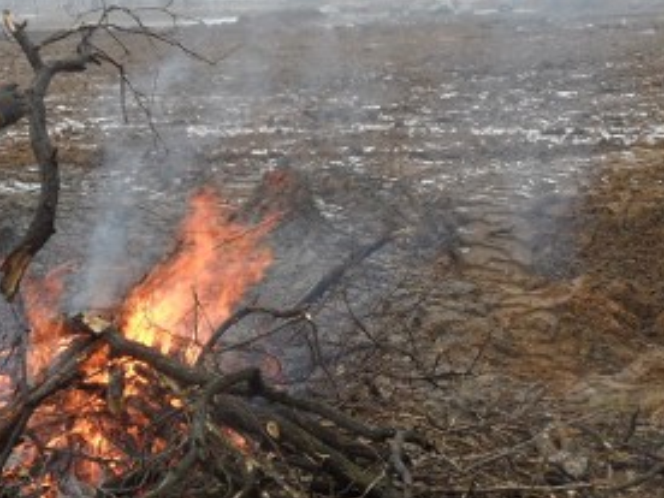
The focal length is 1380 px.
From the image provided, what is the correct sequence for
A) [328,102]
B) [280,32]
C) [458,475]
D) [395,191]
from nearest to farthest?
[458,475]
[395,191]
[328,102]
[280,32]

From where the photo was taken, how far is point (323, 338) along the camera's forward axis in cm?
813

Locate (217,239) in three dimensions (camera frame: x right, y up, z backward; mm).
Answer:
(-684, 58, -8238)

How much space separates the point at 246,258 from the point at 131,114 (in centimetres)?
904

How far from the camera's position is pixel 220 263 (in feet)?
25.8

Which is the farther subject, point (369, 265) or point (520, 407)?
point (369, 265)

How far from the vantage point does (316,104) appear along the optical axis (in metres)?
18.7

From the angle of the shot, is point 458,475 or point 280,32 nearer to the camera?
point 458,475

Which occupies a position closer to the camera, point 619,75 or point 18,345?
point 18,345

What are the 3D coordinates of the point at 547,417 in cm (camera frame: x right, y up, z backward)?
(107, -84, -693)

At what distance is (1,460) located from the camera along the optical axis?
5.37 meters

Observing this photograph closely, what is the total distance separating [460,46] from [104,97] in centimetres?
1181

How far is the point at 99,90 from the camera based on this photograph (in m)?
19.7

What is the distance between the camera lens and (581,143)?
14517mm

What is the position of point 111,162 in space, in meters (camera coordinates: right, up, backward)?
(-2.09, 0.82, -13.05)

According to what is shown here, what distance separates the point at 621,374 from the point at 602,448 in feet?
6.52

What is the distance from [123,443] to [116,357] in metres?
0.42

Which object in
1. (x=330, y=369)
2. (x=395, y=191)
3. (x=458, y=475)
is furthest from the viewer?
(x=395, y=191)

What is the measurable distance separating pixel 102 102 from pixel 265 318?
1091 centimetres

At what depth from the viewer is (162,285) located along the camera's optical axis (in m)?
7.22

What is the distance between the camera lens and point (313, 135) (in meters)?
15.5

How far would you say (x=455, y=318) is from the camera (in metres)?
9.06

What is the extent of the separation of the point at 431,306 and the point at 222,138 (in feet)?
21.5
